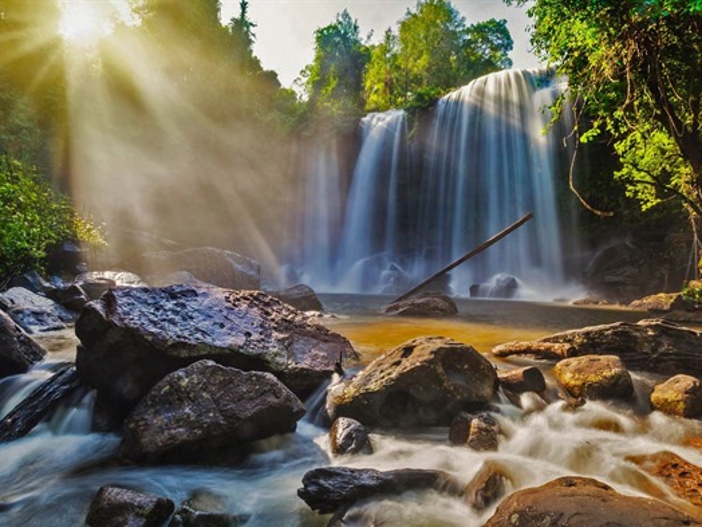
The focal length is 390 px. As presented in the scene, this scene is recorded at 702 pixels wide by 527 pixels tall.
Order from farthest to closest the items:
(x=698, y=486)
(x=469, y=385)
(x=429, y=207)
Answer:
1. (x=429, y=207)
2. (x=469, y=385)
3. (x=698, y=486)

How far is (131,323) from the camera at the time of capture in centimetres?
391

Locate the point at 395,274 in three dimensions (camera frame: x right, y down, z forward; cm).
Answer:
(242, 60, 2203)

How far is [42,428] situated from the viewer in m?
3.71

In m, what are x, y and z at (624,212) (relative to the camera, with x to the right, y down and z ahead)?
(11.15, -2.09, 16.92)

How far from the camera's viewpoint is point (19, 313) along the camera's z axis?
6.96 meters

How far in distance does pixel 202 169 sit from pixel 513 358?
71.4 feet

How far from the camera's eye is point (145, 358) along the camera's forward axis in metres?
3.93

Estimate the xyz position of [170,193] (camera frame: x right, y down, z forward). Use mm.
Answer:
(-10626, -4086, 21699)

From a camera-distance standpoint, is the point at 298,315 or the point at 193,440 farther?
the point at 298,315

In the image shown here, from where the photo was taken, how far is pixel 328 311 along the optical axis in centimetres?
1218

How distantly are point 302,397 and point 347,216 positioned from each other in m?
21.6

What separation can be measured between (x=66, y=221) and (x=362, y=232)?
54.1 feet

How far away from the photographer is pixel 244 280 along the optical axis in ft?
46.6

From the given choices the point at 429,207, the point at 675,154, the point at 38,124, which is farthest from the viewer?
the point at 429,207

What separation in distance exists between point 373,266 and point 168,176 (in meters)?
13.2

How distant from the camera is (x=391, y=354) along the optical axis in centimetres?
458

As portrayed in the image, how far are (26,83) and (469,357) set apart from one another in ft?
70.7

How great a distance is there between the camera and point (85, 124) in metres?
18.6

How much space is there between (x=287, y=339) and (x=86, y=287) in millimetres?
7822

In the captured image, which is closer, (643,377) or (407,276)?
(643,377)

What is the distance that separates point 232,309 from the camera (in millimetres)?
5008

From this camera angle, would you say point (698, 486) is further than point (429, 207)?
No
